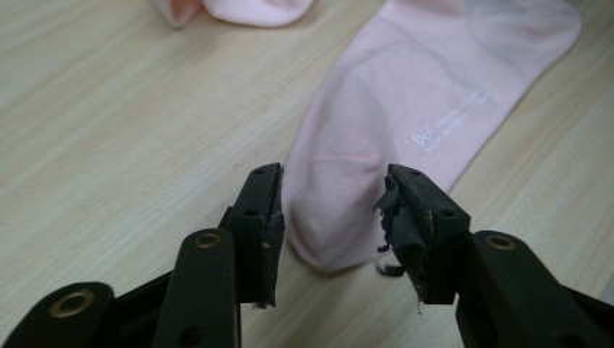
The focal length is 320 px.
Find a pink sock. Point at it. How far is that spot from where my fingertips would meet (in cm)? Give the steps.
Where the fingertips would meet: at (333, 195), depth ≈ 11.4 cm
Pink sock: at (436, 70), depth ≈ 14.4 cm
Ahead = object depth - fingertip depth = 14.4 - 11.4 = 3.0 cm
Right of the fingertips ≈ 5.0 cm
Down from the fingertips ≈ -5.5 cm
Straight-line distance = sqrt(ahead^2 + right^2 + down^2) = sqrt(3.0^2 + 5.0^2 + (-5.5)^2) = 8.0 cm
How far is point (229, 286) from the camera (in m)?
0.056
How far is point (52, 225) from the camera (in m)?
0.120
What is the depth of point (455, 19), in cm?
16.1
